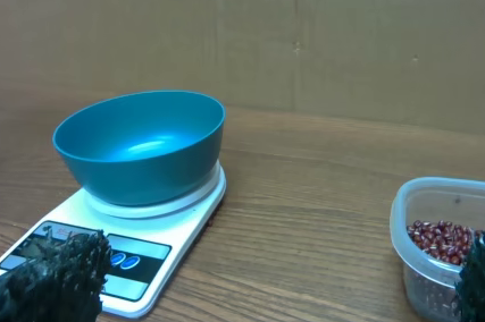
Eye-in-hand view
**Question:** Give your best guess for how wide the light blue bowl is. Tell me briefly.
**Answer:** About 14.0 centimetres, judging by the image.

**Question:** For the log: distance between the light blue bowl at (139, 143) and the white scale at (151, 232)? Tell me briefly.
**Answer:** ~14.1 centimetres

